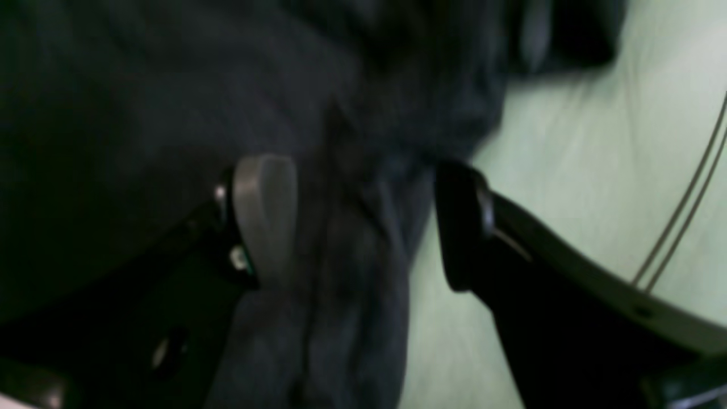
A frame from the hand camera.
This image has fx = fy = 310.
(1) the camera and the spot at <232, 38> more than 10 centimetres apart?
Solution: yes
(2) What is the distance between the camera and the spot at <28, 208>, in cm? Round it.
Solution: roughly 18 centimetres
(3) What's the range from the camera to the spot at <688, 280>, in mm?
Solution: roughly 168 millimetres
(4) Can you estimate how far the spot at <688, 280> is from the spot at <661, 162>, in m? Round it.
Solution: roughly 0.07 metres
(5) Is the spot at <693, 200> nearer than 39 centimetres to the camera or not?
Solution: yes
